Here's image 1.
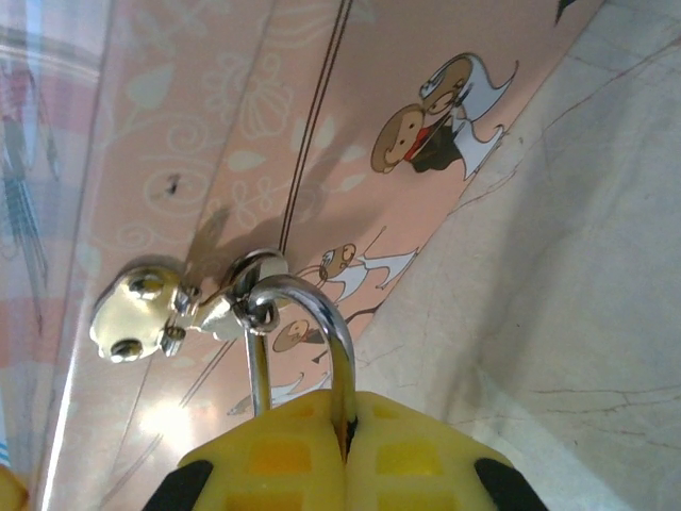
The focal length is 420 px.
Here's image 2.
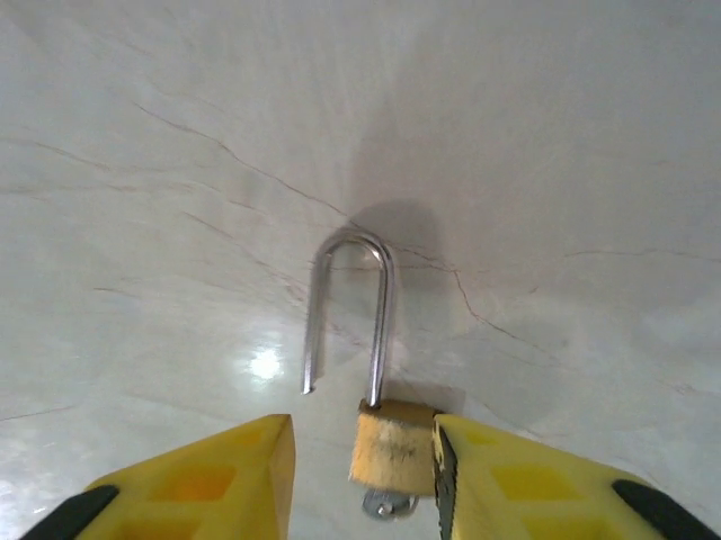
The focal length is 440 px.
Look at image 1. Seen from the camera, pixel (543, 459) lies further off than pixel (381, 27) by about 3.5 cm.
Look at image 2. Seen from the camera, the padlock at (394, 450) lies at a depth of 13.4 cm.
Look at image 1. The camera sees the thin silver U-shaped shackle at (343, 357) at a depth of 7.8 cm.
